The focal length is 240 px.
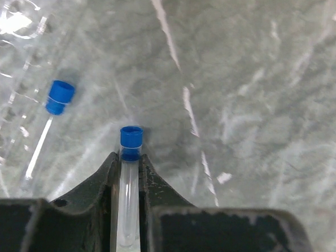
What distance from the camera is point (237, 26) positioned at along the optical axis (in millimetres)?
132

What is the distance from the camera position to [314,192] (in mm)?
167

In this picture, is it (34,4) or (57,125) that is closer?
(34,4)

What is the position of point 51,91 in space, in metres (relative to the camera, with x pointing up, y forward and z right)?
(0.019, 0.127, -0.063)

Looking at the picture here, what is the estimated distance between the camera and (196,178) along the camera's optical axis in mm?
159

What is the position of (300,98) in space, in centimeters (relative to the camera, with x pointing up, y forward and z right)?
(1.6, 14.7, 7.5)

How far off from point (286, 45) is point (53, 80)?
12.9cm

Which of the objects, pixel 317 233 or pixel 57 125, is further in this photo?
pixel 317 233

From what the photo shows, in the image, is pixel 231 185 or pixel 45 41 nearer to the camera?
pixel 45 41

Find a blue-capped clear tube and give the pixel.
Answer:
[129,184]

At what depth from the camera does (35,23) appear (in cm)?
12.3

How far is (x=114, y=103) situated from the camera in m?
0.141

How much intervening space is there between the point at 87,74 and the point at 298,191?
5.96 inches

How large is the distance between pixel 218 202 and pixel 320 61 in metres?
0.101

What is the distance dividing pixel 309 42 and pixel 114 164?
4.74 inches

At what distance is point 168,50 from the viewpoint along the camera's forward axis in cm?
13.4

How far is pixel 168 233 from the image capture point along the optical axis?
32 mm

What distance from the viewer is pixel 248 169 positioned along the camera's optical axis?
15.9 centimetres
